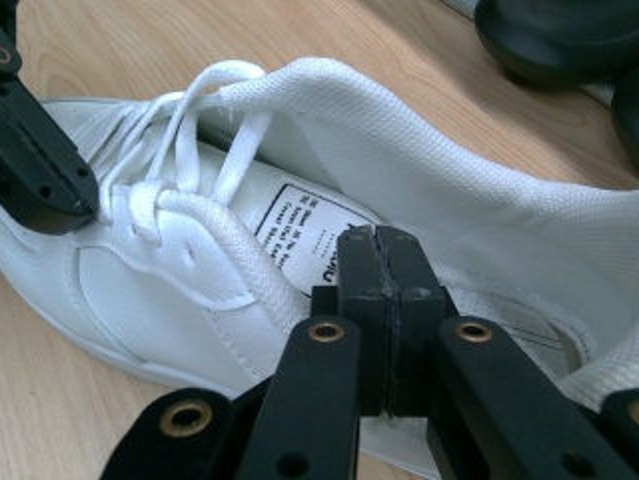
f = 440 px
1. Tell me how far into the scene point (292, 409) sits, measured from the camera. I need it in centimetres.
About 5.5 centimetres from the camera.
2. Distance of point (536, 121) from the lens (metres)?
The camera is 0.220 metres from point (536, 121).
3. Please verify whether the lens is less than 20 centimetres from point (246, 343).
yes
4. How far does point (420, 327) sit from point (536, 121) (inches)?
My estimate is 7.4 inches.
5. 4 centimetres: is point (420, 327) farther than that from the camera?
yes
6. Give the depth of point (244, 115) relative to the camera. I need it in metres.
0.116 metres.
